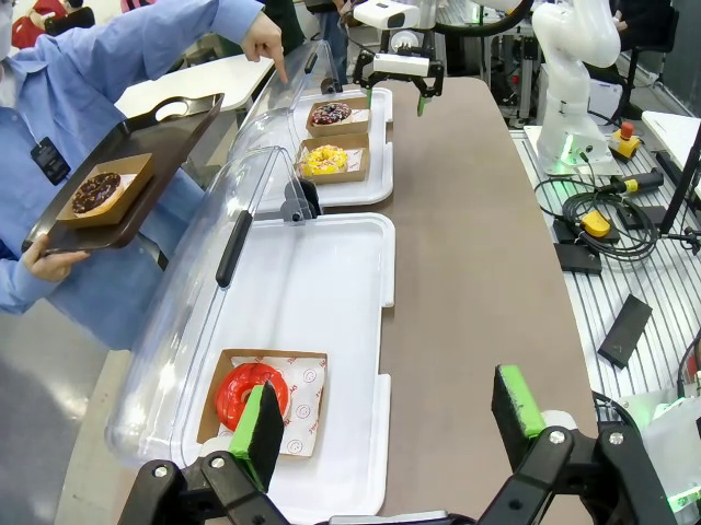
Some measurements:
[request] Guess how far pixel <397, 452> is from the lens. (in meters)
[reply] 0.407 m.
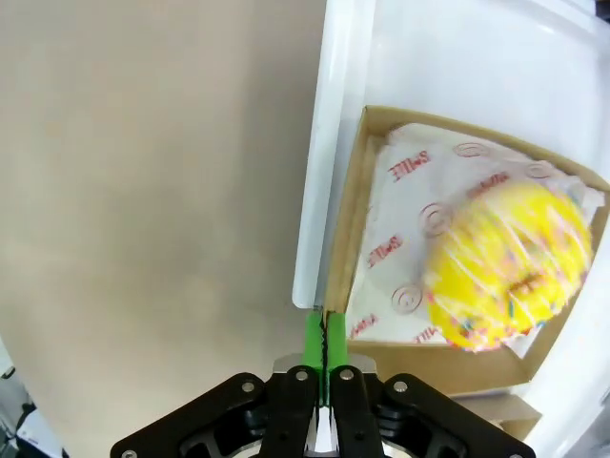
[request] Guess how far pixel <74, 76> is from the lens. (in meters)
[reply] 0.141 m.
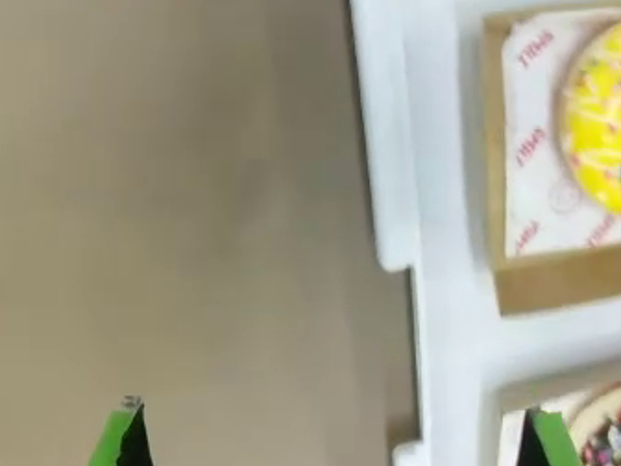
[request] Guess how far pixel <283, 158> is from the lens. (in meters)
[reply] 0.289 m.
